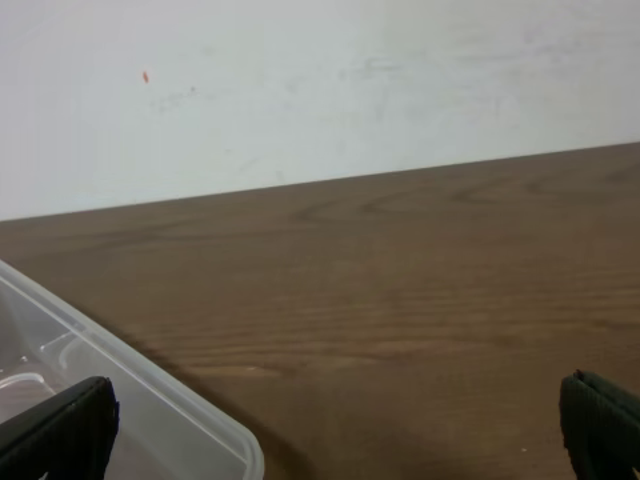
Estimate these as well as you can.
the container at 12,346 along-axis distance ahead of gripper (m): 0.212
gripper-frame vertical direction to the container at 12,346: down
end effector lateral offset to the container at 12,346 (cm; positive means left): +28.6
